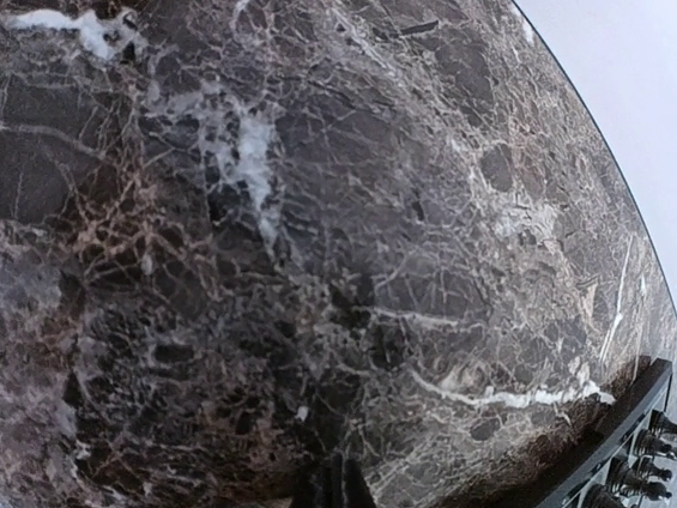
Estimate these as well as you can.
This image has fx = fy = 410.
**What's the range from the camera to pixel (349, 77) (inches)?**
4 in.

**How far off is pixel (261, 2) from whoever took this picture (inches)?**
3 in.

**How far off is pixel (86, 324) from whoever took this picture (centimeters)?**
7 cm.

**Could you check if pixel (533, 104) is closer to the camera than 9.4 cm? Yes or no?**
No.

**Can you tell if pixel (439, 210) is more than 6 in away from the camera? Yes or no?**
No.

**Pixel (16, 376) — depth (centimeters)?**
6 cm.

